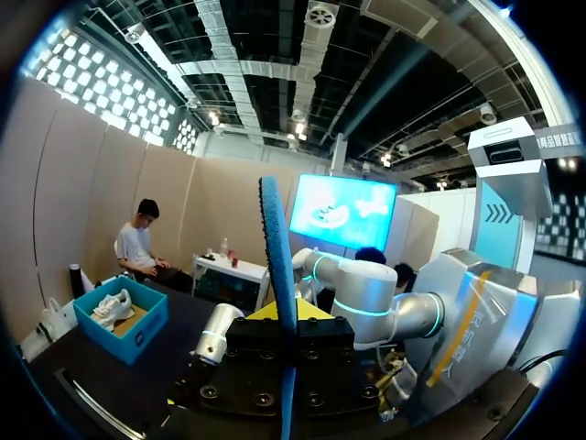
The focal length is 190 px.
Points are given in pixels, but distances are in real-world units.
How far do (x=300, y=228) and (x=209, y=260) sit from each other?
1040 millimetres

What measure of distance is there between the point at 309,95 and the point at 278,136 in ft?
9.02

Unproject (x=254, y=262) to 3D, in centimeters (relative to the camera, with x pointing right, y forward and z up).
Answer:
(-47.9, 241.5, -48.9)

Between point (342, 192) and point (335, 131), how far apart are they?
4.90m

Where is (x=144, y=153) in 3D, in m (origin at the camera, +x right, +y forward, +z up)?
(-1.914, 1.854, 0.919)

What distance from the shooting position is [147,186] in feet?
6.57

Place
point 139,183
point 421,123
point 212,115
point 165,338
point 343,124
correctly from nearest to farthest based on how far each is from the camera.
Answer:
point 165,338 → point 139,183 → point 421,123 → point 343,124 → point 212,115

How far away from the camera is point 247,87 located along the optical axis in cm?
390.3

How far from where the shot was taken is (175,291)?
3.198 ft

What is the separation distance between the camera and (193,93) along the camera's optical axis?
13.683 ft

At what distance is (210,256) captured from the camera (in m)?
2.00

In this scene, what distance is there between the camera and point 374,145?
18.083 ft

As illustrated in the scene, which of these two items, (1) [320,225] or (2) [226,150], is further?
(2) [226,150]

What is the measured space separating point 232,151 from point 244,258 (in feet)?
19.52

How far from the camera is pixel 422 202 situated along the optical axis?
9.548ft

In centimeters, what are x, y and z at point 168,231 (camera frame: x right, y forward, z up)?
(-175.4, 235.2, -10.1)

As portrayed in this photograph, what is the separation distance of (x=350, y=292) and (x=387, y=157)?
6.88 metres

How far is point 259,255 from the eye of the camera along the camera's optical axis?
2.41m

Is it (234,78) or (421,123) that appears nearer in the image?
(234,78)

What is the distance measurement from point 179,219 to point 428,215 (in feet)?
11.83

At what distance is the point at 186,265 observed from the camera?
2528 mm

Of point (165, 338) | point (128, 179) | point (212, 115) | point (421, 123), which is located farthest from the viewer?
point (212, 115)

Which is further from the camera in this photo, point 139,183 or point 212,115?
point 212,115
